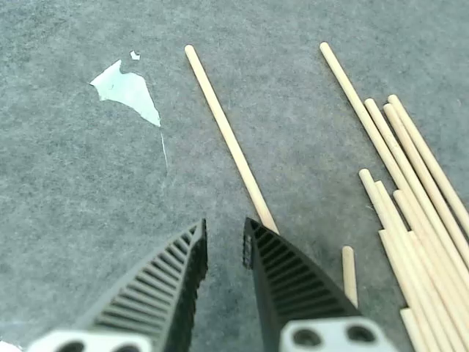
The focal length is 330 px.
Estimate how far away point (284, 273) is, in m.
0.102
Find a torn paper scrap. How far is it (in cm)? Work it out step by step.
Position in the image: (129, 88)
Opposite edges: (102, 73), (160, 119)
Apparent size = sqrt((160 - 102)^2 + (119 - 73)^2) = 74 px
True size: about 4.3 cm
Depth = focal length * true size / apparent size = 330 * 4.3 / 74 = 19.2 cm
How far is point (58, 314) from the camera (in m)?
0.145
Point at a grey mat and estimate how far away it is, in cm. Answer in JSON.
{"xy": [66, 190], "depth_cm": 16.4}
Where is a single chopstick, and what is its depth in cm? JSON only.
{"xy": [228, 138], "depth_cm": 18.5}
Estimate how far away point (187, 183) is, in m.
0.174
